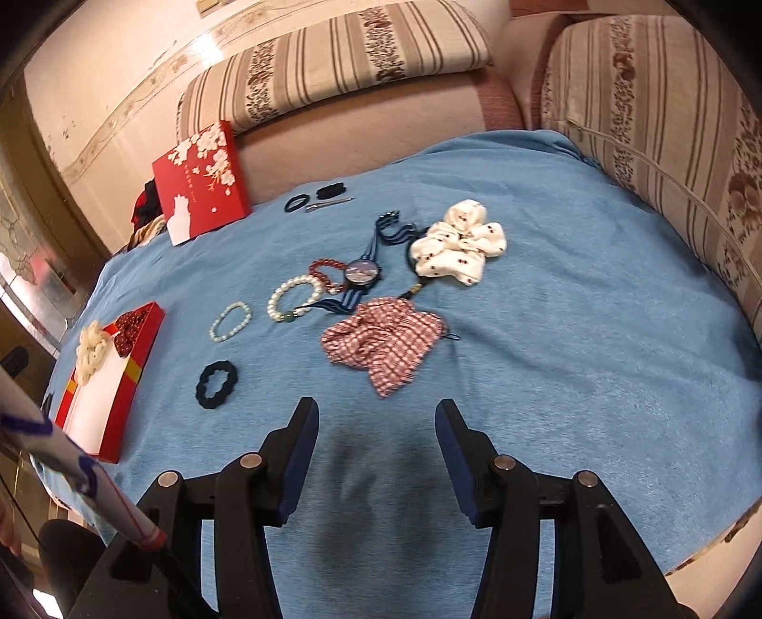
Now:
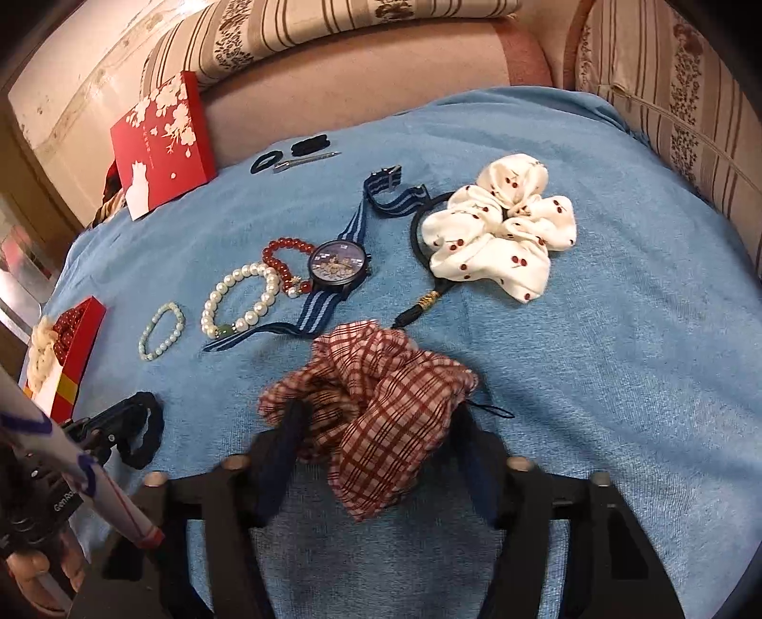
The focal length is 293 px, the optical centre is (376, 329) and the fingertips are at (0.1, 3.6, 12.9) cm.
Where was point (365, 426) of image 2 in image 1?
[391, 345]
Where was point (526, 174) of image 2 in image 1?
[470, 213]
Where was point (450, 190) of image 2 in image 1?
[429, 225]
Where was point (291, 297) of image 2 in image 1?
[332, 294]
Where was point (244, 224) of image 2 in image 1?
[292, 249]
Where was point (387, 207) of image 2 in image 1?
[390, 238]
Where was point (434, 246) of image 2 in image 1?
[418, 259]
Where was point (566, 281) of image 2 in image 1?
[500, 273]
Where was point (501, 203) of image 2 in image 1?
[458, 231]
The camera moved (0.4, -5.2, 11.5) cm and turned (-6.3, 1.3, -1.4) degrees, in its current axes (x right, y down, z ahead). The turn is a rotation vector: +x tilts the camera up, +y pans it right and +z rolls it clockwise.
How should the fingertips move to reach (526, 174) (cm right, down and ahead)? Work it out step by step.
In image 1: (470, 213)
Lens distortion: too large to triangulate
Depth by eye ≈ 13.5 cm
Right of the camera ≈ 8.6 cm
Down from the camera ≈ -8.9 cm
From the fingertips = (right, down, depth) − fingertips = (8.6, -8.9, 13.5) − (0.1, 3.6, 12.9) = (8.5, -12.5, 0.6) cm
Between the fingers? no
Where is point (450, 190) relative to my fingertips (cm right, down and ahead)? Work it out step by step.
In image 1: (429, 225)
Lens distortion: too large to triangulate
Depth by eye ≈ 20.1 cm
Right of the camera ≈ 5.7 cm
Down from the camera ≈ -10.6 cm
From the fingertips = (right, down, depth) − fingertips = (5.7, -10.6, 20.1) − (0.1, 3.6, 12.9) = (5.6, -14.2, 7.2) cm
Between the fingers? no
